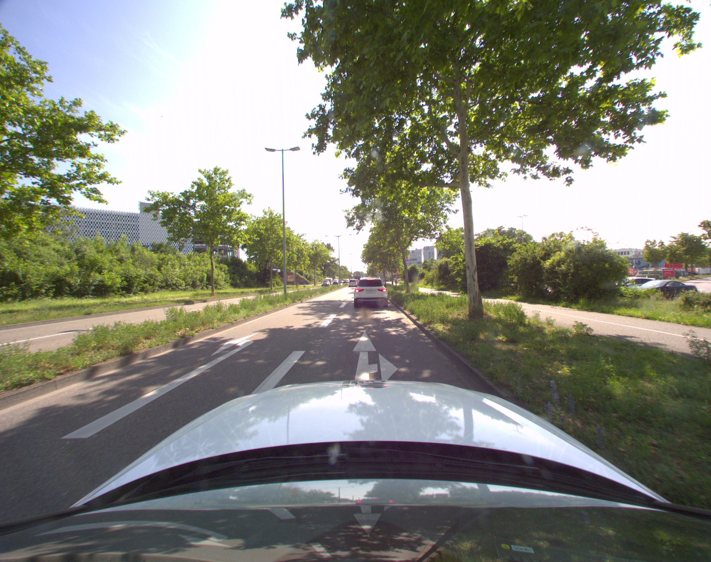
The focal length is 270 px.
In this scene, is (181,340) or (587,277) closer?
(181,340)

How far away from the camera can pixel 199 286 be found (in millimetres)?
39299

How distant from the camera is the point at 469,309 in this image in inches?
373

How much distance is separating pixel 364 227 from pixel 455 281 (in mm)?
14091

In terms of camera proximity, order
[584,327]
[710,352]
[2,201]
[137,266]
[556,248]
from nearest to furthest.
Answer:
[710,352]
[584,327]
[2,201]
[556,248]
[137,266]

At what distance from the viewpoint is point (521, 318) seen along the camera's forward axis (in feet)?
26.7

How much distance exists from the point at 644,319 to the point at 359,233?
19.3 metres

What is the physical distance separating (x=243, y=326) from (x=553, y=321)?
32.3 ft

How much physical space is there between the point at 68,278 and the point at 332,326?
88.5 feet

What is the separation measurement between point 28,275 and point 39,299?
1848 millimetres

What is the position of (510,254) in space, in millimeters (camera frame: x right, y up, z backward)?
(12352, 2063, -21985)

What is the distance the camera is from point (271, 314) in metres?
12.3

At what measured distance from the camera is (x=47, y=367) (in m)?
4.07

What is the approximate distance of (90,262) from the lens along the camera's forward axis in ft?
78.7

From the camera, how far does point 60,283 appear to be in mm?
21645

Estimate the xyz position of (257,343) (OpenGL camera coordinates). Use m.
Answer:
(-2.52, -1.54, -6.49)

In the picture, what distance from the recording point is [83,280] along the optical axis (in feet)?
77.4

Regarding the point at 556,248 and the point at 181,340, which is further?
the point at 556,248

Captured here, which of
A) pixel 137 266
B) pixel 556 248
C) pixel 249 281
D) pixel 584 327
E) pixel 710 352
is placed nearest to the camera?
pixel 710 352

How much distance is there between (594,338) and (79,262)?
4011cm

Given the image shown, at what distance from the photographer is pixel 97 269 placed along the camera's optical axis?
24582 mm

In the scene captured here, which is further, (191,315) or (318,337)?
(191,315)

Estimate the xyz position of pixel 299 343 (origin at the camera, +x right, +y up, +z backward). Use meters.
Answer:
(-1.54, -1.58, -6.72)
